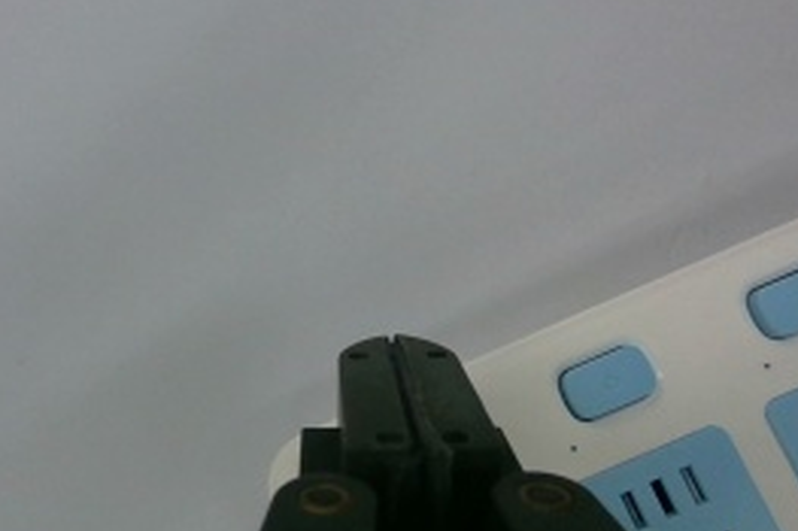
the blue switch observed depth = 5 inches
